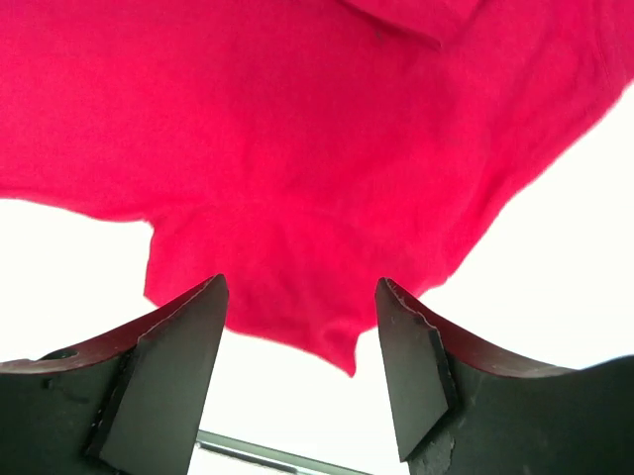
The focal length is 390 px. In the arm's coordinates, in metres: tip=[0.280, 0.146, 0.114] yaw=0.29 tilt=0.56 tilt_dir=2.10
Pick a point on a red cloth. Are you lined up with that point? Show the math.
Red cloth: pixel (309, 148)
Spot straight below the gripper: (330, 218)
Error right in the image: about -0.013 m
Error up in the image: about 0.041 m
Image right, in the arm's axes = (cos(yaw), sin(yaw)) = (cos(0.29), sin(0.29)) = (0.958, 0.286)
Image up, in the arm's axes = (-sin(yaw), cos(yaw)) = (-0.286, 0.958)
Move = error right * image right + error up * image up = -0.013 * (0.958, 0.286) + 0.041 * (-0.286, 0.958) = (-0.024, 0.036) m
New position = tip + move = (0.280, 0.146) + (-0.024, 0.036) = (0.256, 0.182) m
Distance to move = sqrt((-0.024)^2 + 0.036^2) = 0.043 m
Lined up (within 0.02 m)? 0.043 >= 0.02, so no
